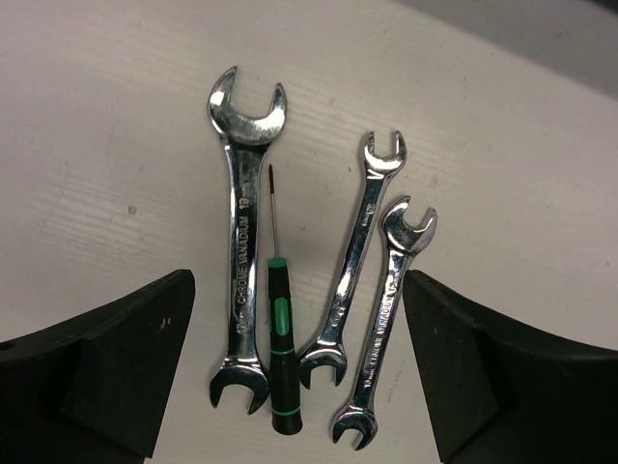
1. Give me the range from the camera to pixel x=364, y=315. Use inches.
8.6 inches
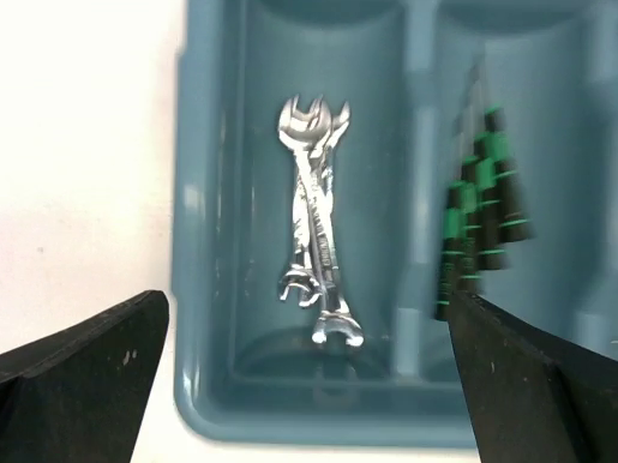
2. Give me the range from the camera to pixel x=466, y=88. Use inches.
13.4 inches
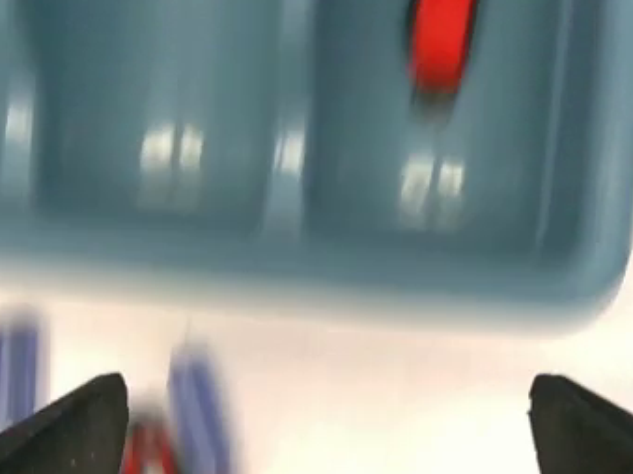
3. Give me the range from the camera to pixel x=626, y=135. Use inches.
10.8 inches
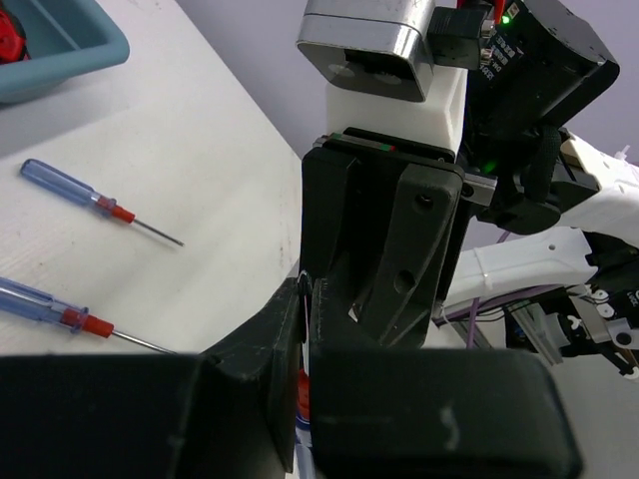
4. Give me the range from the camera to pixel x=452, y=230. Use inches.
6.9 inches
